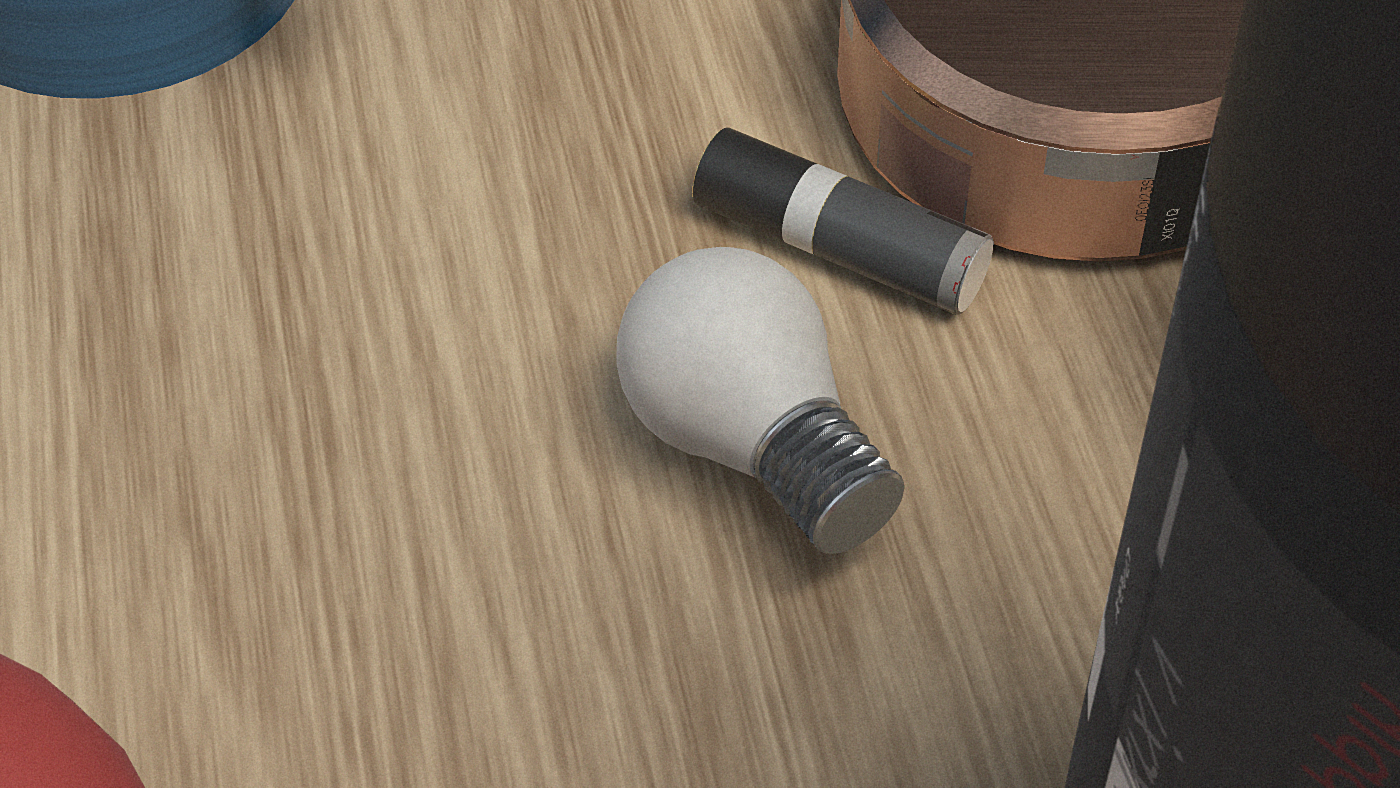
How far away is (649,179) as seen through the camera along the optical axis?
422mm

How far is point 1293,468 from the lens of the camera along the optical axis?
20.0 cm

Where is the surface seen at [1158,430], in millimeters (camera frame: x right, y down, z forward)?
(44, 4, 233)

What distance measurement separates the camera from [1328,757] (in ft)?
0.714

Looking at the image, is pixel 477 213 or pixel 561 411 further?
pixel 477 213

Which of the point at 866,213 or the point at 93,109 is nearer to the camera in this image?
the point at 866,213

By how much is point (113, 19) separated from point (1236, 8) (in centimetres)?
19.1

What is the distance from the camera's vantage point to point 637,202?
419mm

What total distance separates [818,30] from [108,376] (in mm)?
143

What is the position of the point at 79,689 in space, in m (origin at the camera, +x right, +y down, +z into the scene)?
(-0.092, 0.044, 0.361)

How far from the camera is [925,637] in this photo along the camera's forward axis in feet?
1.197

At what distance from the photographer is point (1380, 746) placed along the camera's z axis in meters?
0.211

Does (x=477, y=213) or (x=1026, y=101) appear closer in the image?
(x=1026, y=101)

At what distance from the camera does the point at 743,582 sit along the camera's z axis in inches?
14.61

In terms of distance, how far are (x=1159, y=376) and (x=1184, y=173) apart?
16.1 centimetres

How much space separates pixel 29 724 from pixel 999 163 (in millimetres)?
183

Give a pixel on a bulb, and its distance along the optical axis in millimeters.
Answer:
[753,389], 361 millimeters

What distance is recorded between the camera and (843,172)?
1.387ft
